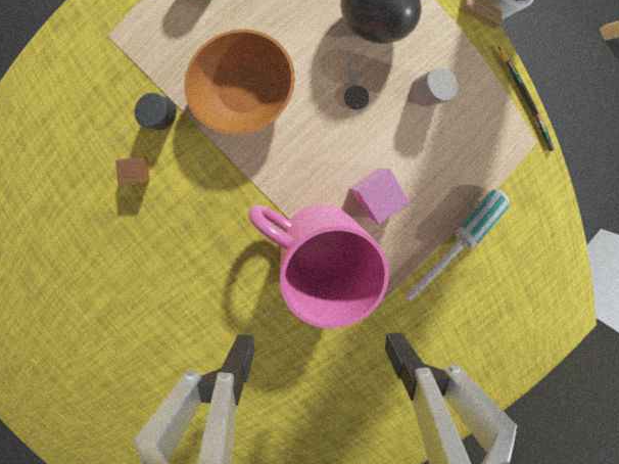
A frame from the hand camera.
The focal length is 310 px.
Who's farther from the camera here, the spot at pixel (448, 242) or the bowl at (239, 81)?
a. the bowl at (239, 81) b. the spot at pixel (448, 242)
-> b. the spot at pixel (448, 242)
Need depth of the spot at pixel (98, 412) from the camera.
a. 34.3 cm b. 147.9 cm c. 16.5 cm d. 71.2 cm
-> a. 34.3 cm
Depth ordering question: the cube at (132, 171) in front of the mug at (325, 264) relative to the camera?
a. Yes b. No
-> a. Yes
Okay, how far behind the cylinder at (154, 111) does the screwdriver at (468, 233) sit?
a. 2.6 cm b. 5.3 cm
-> b. 5.3 cm
